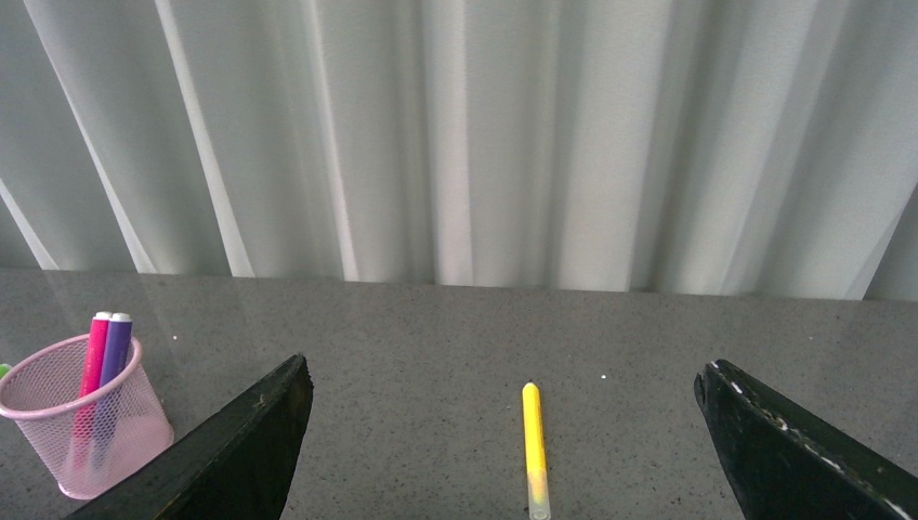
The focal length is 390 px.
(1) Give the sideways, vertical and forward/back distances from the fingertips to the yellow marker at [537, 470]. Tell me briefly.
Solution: Approximately 5.7 centimeters right, 23.4 centimeters down and 11.5 centimeters forward.
